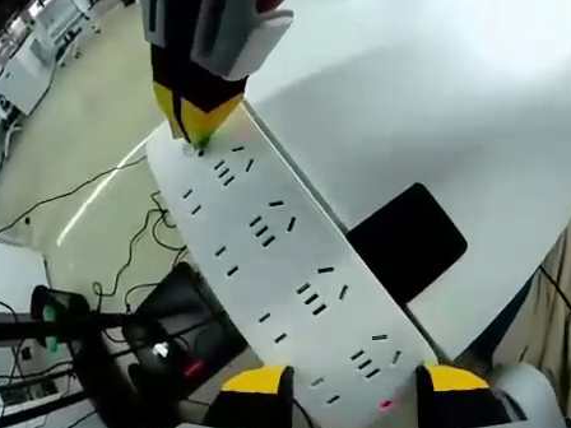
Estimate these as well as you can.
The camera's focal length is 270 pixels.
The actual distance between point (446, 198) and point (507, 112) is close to 4 inches.
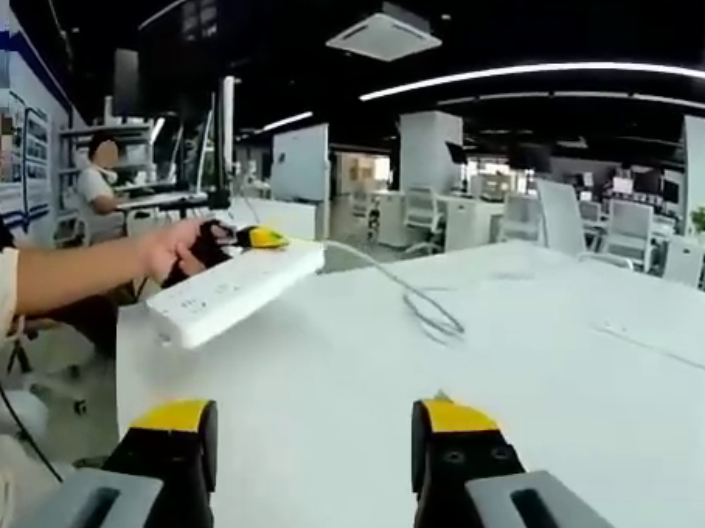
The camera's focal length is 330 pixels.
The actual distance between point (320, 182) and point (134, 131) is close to 134 inches.
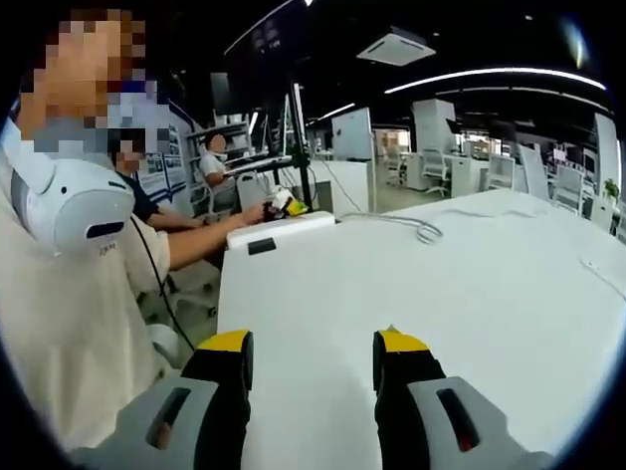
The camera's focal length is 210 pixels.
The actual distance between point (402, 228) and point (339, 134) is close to 103 inches.
